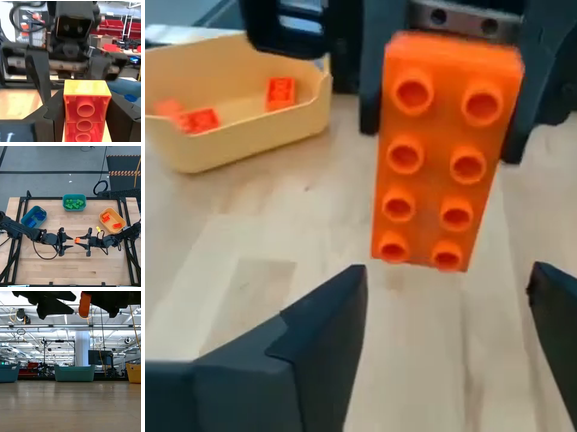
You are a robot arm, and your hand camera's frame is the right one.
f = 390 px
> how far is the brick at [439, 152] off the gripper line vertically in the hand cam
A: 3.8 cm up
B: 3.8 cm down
A
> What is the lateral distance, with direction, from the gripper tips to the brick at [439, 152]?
0.4 cm to the left.
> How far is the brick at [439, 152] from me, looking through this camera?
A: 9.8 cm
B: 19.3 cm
A
